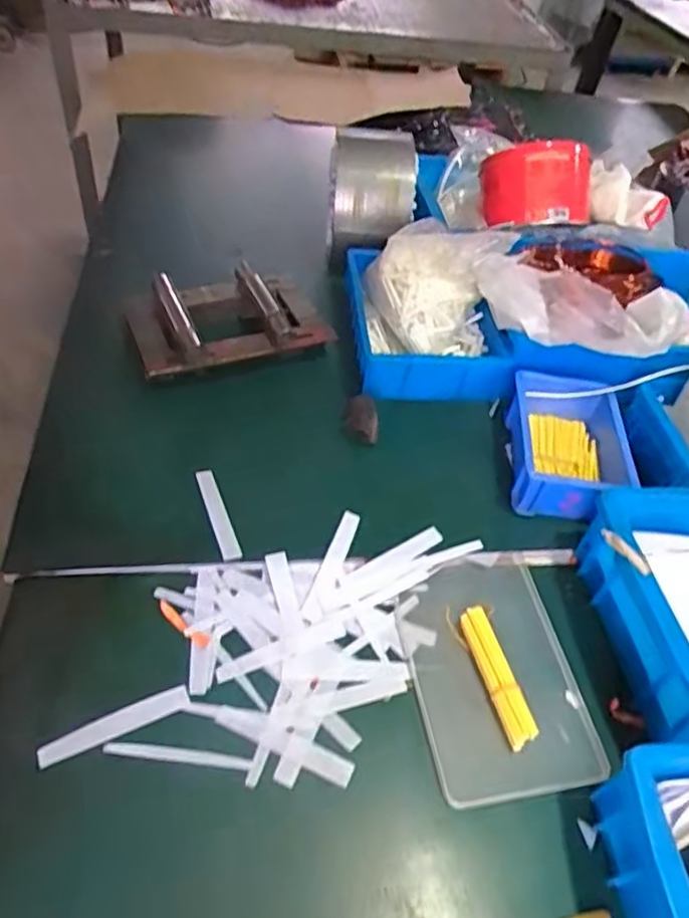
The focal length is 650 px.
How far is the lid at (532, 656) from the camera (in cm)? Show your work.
Endpoints: (466, 558), (531, 798)
Actual span ≈ 18.6 cm
Apparent span = √((531 - 466)² + (798 - 558)²) = 249 px
Depth = focal length × actual span / apparent span = 650 × 18.6 / 249 = 48.6 cm
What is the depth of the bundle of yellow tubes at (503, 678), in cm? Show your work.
Endpoints: (466, 608), (527, 744)
Actual span ≈ 10.8 cm
Apparent span = √((527 - 466)² + (744 - 608)²) = 149 px
Depth = focal length × actual span / apparent span = 650 × 10.8 / 149 = 47.1 cm
